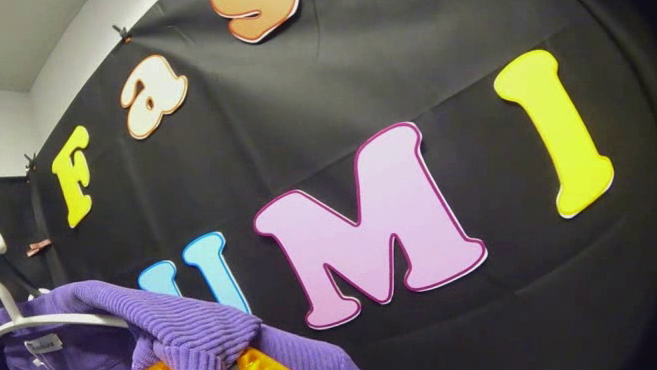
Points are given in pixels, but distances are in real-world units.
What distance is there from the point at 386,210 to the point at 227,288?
340mm

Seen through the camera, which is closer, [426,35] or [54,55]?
[426,35]

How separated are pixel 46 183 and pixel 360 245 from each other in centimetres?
112.7

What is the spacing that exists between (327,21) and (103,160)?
707mm

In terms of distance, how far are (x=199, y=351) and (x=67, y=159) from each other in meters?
1.063

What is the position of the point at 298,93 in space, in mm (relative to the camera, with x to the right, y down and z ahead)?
(-45, -181, 543)

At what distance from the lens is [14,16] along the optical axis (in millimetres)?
996

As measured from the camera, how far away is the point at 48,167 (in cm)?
82.9

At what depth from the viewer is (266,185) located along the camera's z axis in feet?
1.806

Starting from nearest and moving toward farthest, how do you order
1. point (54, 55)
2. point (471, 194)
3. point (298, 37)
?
point (471, 194) < point (298, 37) < point (54, 55)

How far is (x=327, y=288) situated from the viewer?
500 millimetres

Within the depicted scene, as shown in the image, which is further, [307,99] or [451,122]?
[307,99]

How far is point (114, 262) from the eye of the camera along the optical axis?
0.680 metres

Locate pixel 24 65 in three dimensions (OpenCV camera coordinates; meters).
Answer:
(-2.086, -1.088, 1.374)

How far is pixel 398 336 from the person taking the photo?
45.7cm

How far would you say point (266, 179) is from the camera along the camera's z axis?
0.552 m

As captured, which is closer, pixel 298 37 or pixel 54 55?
pixel 298 37

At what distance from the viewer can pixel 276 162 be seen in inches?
21.56

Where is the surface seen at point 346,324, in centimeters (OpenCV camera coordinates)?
(4.7, 25.5, 48.7)

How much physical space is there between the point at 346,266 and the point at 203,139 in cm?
39.3

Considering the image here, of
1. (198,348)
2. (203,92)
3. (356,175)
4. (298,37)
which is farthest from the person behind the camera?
(203,92)

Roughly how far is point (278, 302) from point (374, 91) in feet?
1.422

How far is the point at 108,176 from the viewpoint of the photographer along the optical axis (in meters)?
0.703
